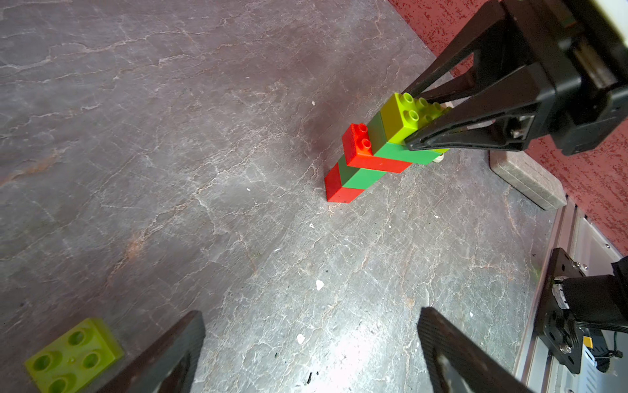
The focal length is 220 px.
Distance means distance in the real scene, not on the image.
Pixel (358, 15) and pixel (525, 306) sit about 0.606 m from each other.
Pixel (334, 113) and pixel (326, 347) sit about 0.287 m from each other.
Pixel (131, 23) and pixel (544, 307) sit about 0.680 m from each other.
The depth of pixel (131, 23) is 0.270 m.
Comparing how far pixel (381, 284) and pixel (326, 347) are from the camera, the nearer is pixel (326, 347).
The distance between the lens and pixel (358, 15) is 0.503 m.
